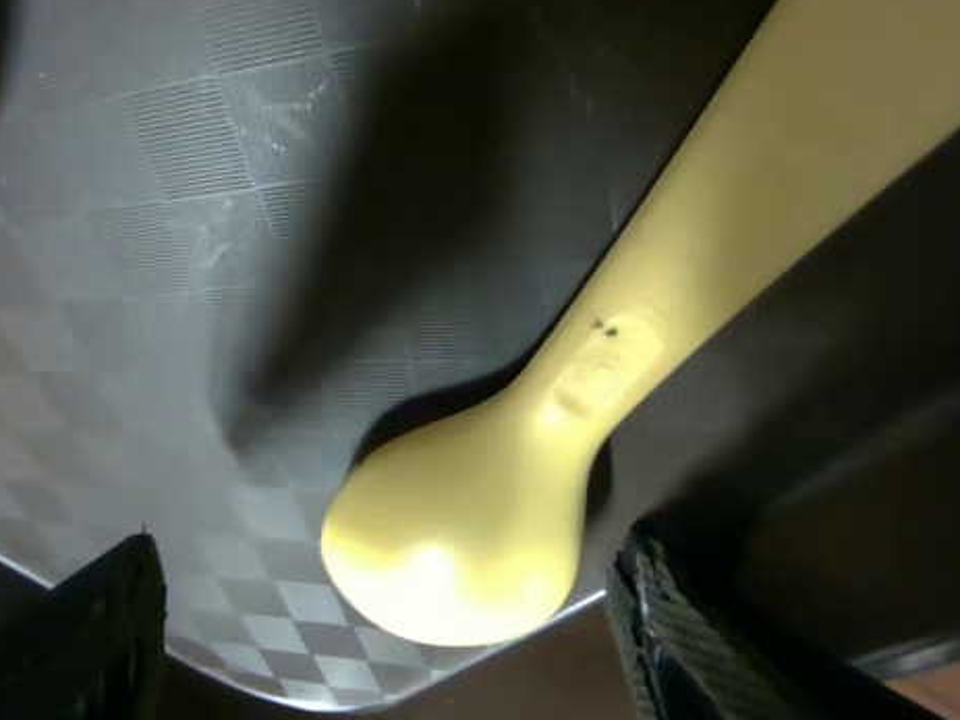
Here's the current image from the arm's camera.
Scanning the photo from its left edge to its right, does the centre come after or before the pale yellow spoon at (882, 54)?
Before

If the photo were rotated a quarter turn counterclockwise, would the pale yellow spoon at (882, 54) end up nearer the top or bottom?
Top

